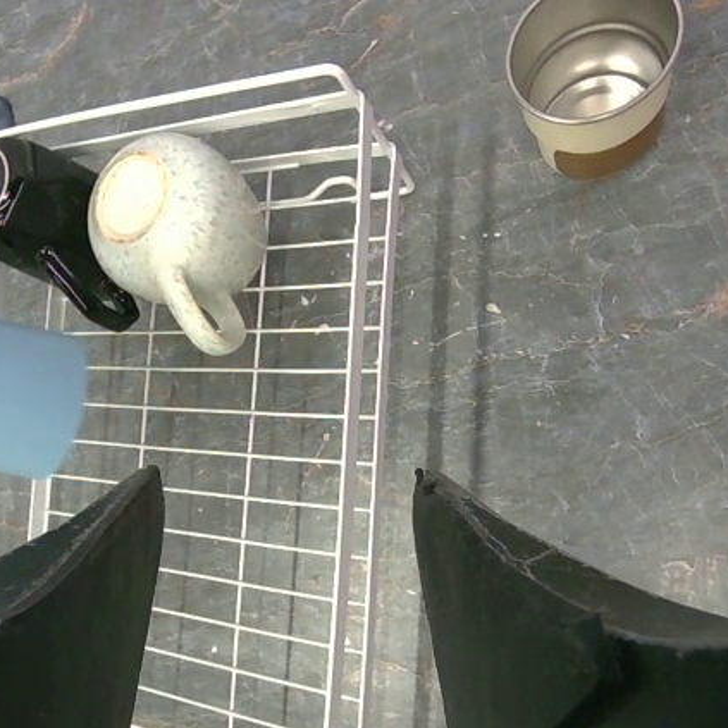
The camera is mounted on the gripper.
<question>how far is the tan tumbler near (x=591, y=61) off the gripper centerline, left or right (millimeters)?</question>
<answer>Something like 169 millimeters right.</answer>
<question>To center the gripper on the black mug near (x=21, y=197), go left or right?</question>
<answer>Left, as far as I can tell.</answer>
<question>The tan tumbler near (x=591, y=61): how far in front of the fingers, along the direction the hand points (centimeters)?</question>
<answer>30.5 centimeters.</answer>
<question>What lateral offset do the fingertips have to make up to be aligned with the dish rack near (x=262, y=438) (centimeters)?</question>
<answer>That's 1.9 centimeters left.</answer>
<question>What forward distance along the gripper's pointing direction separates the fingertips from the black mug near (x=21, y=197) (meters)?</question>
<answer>Still 0.253 meters.</answer>
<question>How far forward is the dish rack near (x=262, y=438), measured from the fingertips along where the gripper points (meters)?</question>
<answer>0.200 meters along the approach axis.</answer>
